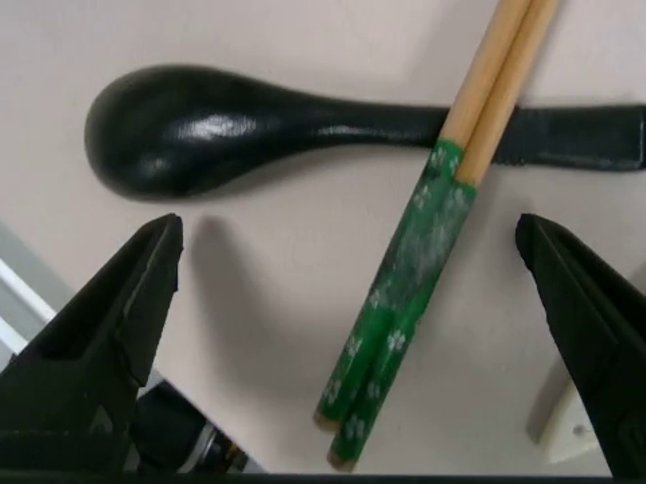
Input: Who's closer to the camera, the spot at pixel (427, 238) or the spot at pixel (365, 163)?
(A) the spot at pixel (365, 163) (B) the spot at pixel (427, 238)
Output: (B)
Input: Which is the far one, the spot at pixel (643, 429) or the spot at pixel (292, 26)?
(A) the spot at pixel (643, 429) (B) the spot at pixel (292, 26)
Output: (B)
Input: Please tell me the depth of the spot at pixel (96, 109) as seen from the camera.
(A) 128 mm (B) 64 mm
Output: (A)
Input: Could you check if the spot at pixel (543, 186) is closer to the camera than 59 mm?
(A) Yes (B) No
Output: (B)
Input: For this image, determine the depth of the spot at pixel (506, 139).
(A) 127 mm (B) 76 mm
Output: (A)
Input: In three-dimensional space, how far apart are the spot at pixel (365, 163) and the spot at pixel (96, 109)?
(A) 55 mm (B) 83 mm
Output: (B)
